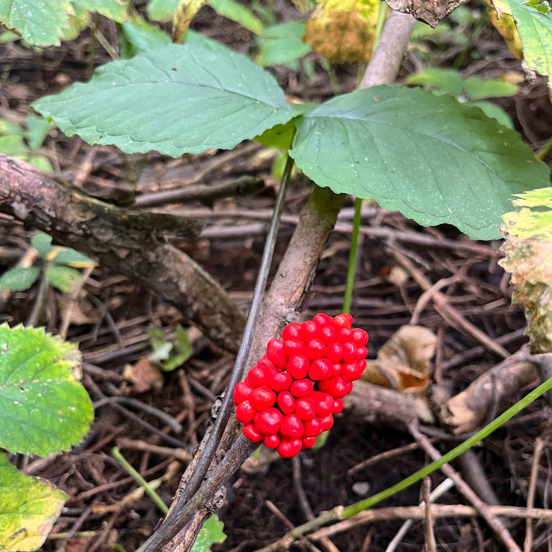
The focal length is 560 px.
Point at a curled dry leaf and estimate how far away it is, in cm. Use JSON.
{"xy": [403, 360], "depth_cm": 31.2}
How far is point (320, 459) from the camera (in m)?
0.278
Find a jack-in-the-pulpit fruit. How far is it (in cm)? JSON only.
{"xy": [301, 383], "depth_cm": 17.5}
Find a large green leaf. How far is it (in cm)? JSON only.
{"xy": [172, 101], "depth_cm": 23.2}
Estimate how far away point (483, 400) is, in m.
0.273
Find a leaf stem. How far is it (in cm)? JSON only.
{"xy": [353, 257], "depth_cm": 26.8}
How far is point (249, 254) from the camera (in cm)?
39.8
